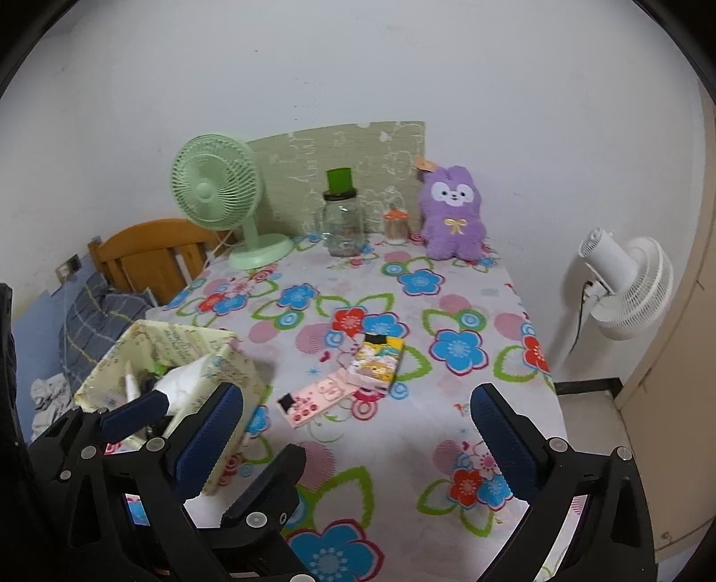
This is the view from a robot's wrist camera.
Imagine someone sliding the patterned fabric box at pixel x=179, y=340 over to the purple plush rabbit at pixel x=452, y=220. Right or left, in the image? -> Right
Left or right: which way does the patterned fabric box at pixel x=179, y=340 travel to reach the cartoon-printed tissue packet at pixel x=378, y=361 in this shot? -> Right
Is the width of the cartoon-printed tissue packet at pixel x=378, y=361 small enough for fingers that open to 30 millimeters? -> Nope
